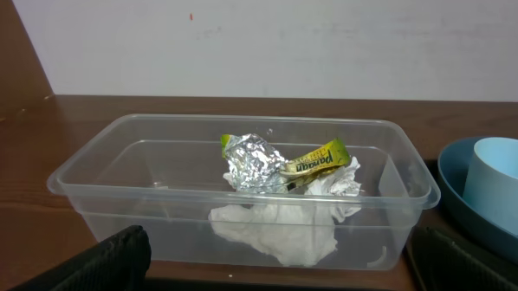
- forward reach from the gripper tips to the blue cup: 0.13 m.
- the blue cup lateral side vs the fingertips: Right.
